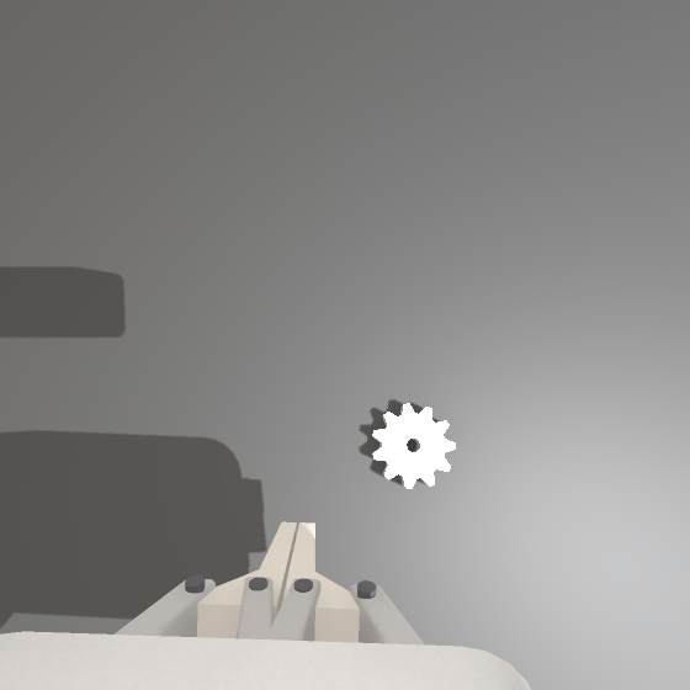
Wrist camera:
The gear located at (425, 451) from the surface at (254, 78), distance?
21.7 centimetres
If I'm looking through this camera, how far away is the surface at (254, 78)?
23.1 centimetres
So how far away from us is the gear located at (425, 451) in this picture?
17.2 centimetres
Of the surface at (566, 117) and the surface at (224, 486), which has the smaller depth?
The surface at (224, 486)
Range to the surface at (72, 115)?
22.8 centimetres
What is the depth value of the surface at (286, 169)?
21.6 centimetres
